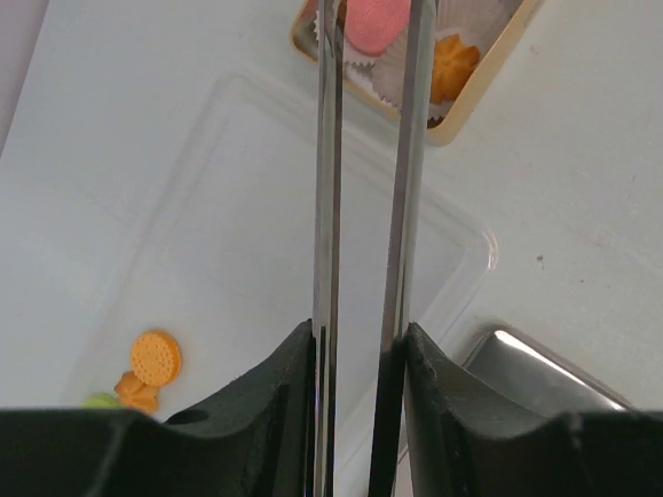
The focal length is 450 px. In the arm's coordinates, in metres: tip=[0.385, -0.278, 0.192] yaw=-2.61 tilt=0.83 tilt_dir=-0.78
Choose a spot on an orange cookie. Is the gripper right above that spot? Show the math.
Orange cookie: at (156, 349)
Where the gripper would land: (431, 282)
Gap right in the image: about -0.230 m
Gap up in the image: about -0.061 m
Image right, in the arm's axes = (cos(yaw), sin(yaw)) = (cos(-2.61), sin(-2.61)) = (-0.862, -0.507)
Image up, in the arm's axes = (-sin(yaw), cos(yaw)) = (0.507, -0.862)
Move = gap right * image right + gap up * image up = -0.230 * (-0.862, -0.507) + (-0.061) * (0.507, -0.862) = (0.167, 0.169) m
New position = tip + move = (0.385, -0.278) + (0.167, 0.169) = (0.552, -0.109) m
Length of the move = sqrt(0.167^2 + 0.169^2) = 0.238 m
Lined up (within 0.02 m)? 0.238 >= 0.02, so no
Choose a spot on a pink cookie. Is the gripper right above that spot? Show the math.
Pink cookie: at (375, 22)
Where the gripper would land: (431, 282)
Gap right in the image: about -0.034 m
Gap up in the image: about 0.173 m
Image right, in the arm's axes = (cos(yaw), sin(yaw)) = (cos(-2.61), sin(-2.61)) = (-0.862, -0.507)
Image up, in the arm's axes = (-sin(yaw), cos(yaw)) = (0.507, -0.862)
Move = gap right * image right + gap up * image up = -0.034 * (-0.862, -0.507) + 0.173 * (0.507, -0.862) = (0.117, -0.132) m
New position = tip + move = (0.385, -0.278) + (0.117, -0.132) = (0.502, -0.410) m
Length of the move = sqrt(0.117^2 + (-0.132)^2) = 0.176 m
Lined up (within 0.02 m)? 0.176 >= 0.02, so no
